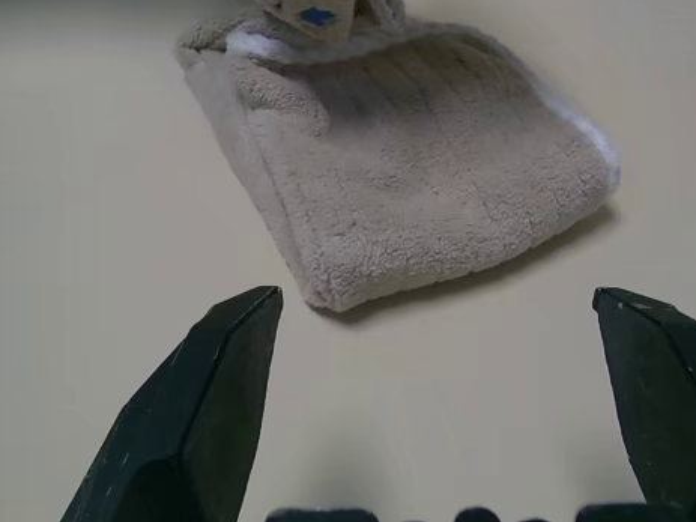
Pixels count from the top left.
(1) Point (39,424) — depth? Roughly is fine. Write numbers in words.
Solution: seven inches
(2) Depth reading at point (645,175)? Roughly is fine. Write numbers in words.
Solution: ten inches
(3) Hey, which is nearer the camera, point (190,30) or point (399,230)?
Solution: point (399,230)
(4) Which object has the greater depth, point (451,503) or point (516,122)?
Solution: point (516,122)
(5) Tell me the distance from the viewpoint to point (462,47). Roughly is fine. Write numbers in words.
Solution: ten inches
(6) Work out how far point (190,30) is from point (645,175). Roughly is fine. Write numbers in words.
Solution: nine inches
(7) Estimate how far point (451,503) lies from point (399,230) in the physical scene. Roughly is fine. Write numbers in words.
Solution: four inches
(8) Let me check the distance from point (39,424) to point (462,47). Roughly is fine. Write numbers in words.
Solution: nine inches
